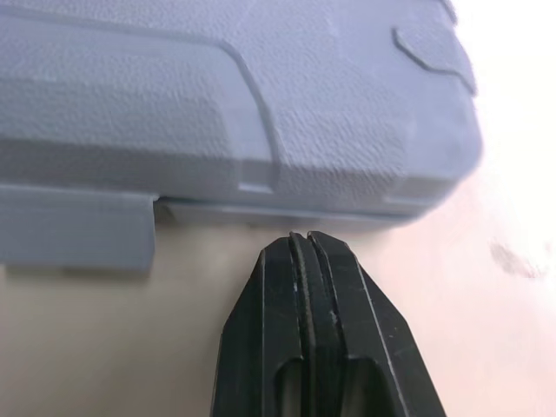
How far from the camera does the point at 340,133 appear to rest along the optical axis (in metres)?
0.066

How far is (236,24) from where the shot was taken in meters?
0.068

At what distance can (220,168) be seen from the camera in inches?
2.54

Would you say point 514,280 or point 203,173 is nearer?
point 203,173

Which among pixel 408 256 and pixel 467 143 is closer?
pixel 467 143

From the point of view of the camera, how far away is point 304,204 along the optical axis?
3.08 inches

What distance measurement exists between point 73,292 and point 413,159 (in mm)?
84

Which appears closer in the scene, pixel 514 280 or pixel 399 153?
pixel 399 153

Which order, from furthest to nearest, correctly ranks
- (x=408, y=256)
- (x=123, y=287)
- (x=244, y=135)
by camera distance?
(x=408, y=256)
(x=123, y=287)
(x=244, y=135)

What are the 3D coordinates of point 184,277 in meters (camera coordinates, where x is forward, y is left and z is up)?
(0.091, 0.025, -0.018)

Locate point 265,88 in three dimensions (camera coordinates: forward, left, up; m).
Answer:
(0.065, 0.002, 0.023)

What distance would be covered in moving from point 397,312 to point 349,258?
0.015 metres

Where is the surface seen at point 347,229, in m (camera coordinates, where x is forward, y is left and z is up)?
(0.101, -0.020, -0.006)

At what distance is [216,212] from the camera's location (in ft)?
0.271

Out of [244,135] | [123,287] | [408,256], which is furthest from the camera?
[408,256]

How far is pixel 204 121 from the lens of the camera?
61 mm

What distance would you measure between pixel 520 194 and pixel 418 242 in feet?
0.159

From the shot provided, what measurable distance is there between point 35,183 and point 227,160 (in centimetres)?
3.8

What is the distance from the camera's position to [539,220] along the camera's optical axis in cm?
12.3

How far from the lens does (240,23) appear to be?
68 mm

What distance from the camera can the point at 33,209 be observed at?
0.068 metres

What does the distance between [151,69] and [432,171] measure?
0.058 meters

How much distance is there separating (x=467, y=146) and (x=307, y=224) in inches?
1.66
